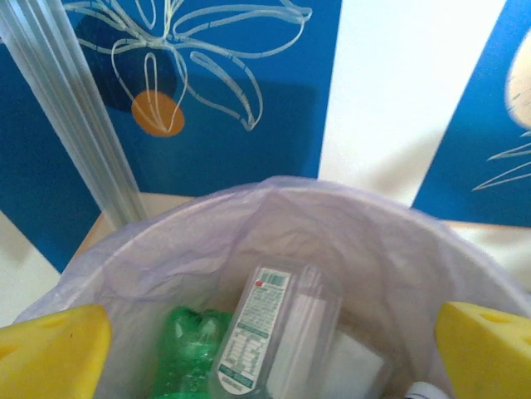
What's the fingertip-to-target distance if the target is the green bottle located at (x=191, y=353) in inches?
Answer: 6.4 inches
